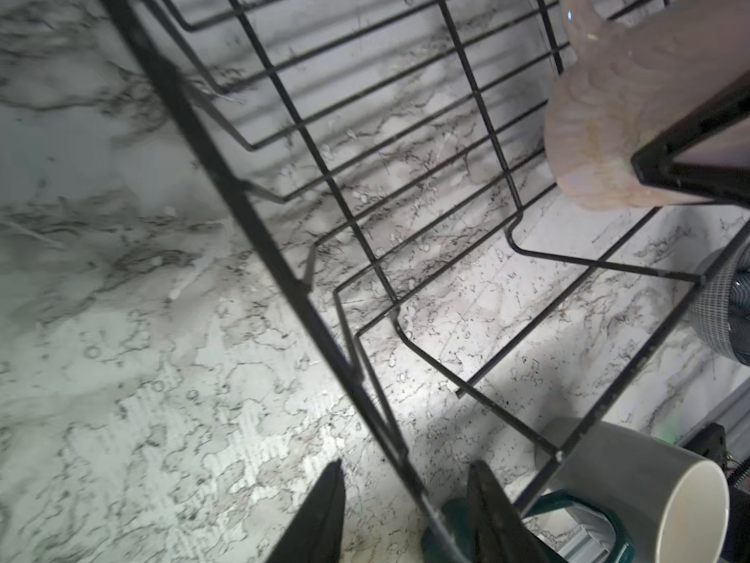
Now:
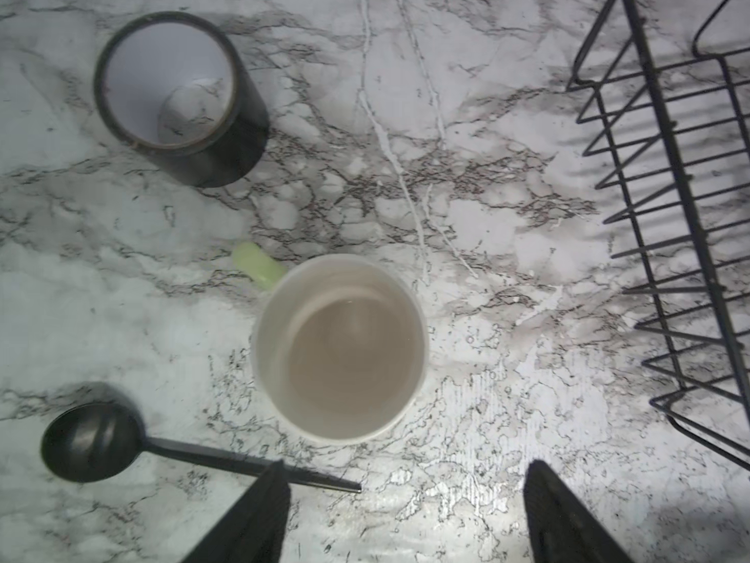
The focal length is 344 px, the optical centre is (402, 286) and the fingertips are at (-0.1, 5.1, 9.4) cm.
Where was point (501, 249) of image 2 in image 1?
[94, 186]
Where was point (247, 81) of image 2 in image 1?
out of view
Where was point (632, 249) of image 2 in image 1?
[287, 128]
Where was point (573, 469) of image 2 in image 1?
[320, 441]
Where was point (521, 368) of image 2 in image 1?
[204, 357]
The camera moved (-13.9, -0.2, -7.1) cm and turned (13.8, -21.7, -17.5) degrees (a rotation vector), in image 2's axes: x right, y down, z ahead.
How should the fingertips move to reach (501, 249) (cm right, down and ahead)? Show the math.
In image 1: (94, 186)
Lens distortion: small
With the camera's turn undone = (94, 186) rotated by (-13.8, 21.7, 17.5) degrees = (305, 232)
Disparity in x = 305 - 501 = -196 px
Pixels from centre = 305 - 402 = -97 px
Depth = (focal length * move right - pixels from centre * move ahead) / disparity = (344 * (-13.9) - (-97) * (-7.1)) / (-196) = (-4781.6 - 688.7) / (-196) = -5470.3 / (-196) = 27.9 cm
Right of the camera ~ 7.9 cm
Down from the camera ~ -2.8 cm
From the fingertips = (right, down, depth) - fingertips = (7.9, -2.8, 27.9) - (-0.1, 5.1, 9.4) = (8.0, -7.9, 18.5) cm
Would the fingertips close on that exact spot? no
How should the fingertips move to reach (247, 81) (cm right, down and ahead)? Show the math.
In image 1: out of view, so can't triangulate
Depth ~ 23.0 cm
Right of the camera ~ -10.5 cm
Down from the camera ~ -12.8 cm
From the fingertips = (right, down, depth) - fingertips = (-10.5, -12.8, 23.0) - (-0.1, 5.1, 9.4) = (-10.4, -17.9, 13.6) cm
Would the fingertips close on that exact spot? no
